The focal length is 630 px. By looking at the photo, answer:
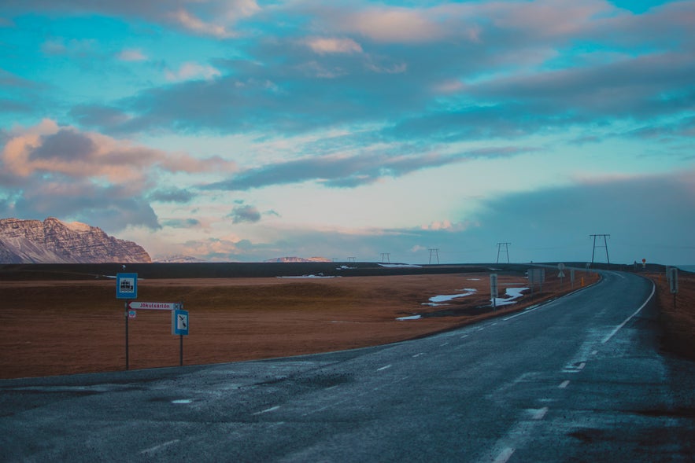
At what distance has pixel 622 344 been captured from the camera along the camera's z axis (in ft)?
70.9

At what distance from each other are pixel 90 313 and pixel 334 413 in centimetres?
4433

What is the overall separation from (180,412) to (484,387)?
6453 millimetres

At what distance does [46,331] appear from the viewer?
111ft

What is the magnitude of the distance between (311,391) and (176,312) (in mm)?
8334

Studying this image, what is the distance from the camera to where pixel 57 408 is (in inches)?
483

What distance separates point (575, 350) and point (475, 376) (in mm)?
6558

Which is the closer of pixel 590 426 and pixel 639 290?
pixel 590 426

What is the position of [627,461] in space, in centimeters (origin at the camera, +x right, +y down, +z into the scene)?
(361, 297, 812)

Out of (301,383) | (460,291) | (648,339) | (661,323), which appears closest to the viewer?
(301,383)

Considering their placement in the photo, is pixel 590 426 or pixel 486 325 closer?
pixel 590 426

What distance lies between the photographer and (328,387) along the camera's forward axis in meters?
14.4

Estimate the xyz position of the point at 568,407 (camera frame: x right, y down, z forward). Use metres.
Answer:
(4.09, 3.26, 11.63)

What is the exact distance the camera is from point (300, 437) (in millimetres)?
9469

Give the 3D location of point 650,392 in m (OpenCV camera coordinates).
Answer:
(6.30, 3.35, 13.09)

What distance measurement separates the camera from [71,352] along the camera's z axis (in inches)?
960

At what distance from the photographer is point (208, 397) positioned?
13.3m

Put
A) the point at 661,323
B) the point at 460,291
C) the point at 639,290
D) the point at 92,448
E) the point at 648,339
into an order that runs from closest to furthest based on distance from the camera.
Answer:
the point at 92,448
the point at 648,339
the point at 661,323
the point at 639,290
the point at 460,291

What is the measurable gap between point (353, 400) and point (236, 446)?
3952mm

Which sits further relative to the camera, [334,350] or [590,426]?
[334,350]

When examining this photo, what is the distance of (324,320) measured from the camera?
42031 mm

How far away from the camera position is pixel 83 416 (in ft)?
37.6

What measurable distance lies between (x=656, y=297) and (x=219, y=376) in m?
42.5
